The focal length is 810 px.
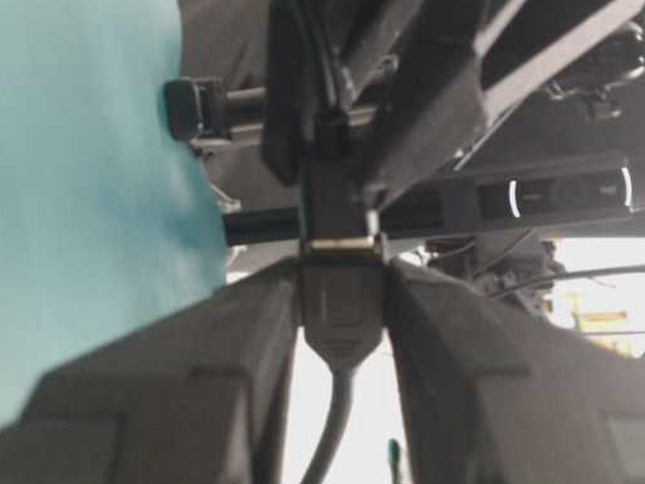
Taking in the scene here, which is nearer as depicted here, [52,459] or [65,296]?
[52,459]

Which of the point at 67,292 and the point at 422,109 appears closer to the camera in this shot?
the point at 422,109

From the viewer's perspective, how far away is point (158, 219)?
435 millimetres

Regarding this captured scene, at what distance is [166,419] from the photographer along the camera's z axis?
0.242ft

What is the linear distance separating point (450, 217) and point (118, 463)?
1.289ft

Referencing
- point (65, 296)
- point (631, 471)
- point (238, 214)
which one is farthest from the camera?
point (238, 214)

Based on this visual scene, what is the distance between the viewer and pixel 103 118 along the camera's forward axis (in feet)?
1.274

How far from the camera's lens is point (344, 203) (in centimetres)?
15.7

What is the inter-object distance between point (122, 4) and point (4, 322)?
198mm

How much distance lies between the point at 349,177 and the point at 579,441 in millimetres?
84

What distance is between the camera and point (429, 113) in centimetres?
12.9

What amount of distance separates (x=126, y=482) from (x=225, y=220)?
42.4 centimetres

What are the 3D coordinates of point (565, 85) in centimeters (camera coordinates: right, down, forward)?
(14.6, -9.4, 48.6)

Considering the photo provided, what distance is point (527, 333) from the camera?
95mm

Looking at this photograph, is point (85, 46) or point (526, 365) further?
point (85, 46)

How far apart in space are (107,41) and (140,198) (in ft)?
0.265

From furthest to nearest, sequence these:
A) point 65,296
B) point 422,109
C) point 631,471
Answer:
point 65,296
point 422,109
point 631,471

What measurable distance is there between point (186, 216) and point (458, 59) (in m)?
0.355

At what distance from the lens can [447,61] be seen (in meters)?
0.128

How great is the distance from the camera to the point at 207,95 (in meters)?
0.481

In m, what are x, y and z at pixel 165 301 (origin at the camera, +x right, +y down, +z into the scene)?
(-0.084, 0.032, 0.432)

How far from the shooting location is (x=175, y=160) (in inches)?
18.36

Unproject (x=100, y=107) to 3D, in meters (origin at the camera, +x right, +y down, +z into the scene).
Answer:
(-0.107, -0.065, 0.386)
